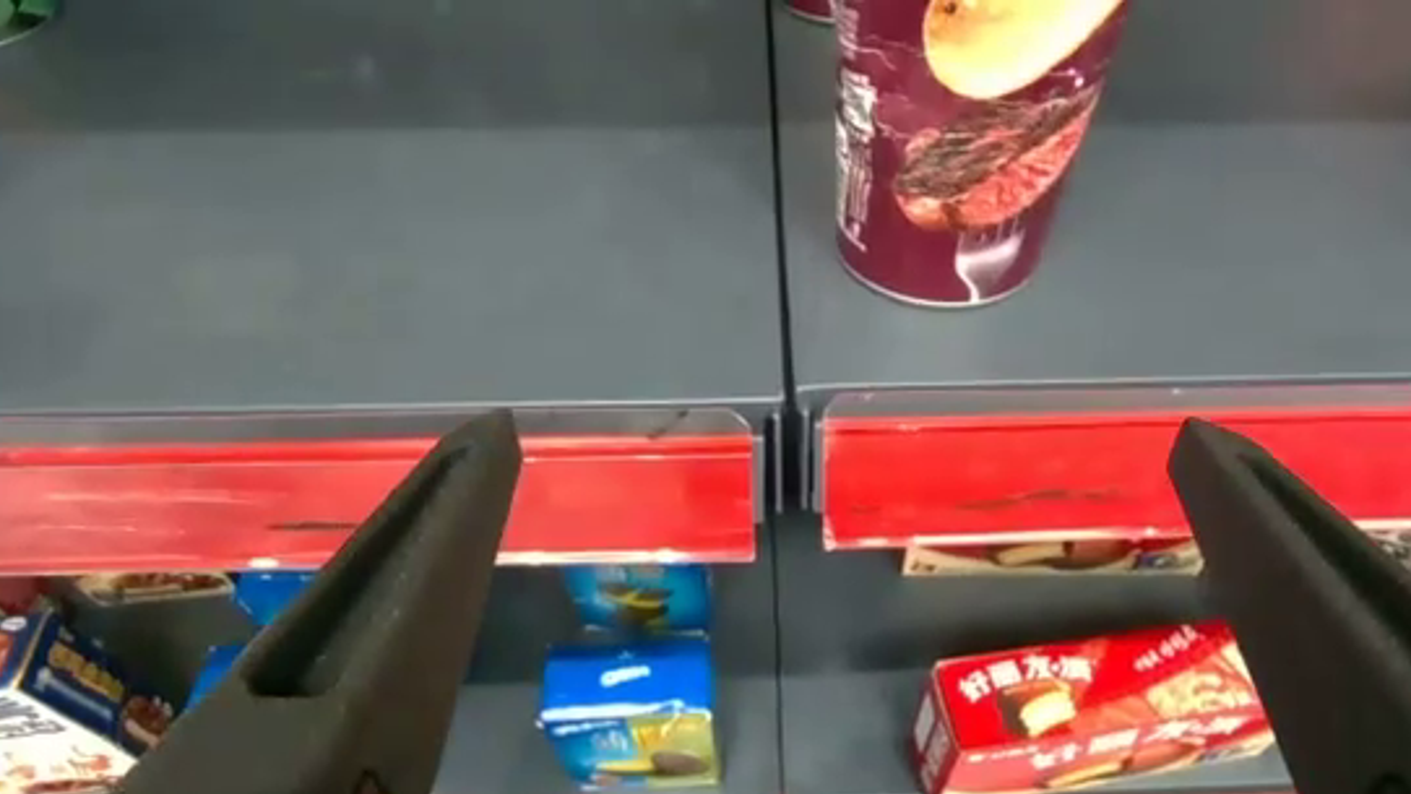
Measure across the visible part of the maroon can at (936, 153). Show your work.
Actual span ≈ 6.5 cm
Opposite edges: (834, 153), (1076, 153)
Span in pixels = 1076 − 834 = 242 px
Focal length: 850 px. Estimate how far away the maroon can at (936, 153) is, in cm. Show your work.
Depth = focal length × actual span / span in pixels = 850 × 6.5 / 242 = 22.8 cm
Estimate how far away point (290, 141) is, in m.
0.306
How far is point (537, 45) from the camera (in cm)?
34.3
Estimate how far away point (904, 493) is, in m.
0.243
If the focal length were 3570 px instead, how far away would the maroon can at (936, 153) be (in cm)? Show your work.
Depth = focal length × actual span / span in pixels = 3570 × 6.5 / 242 = 95.9 cm
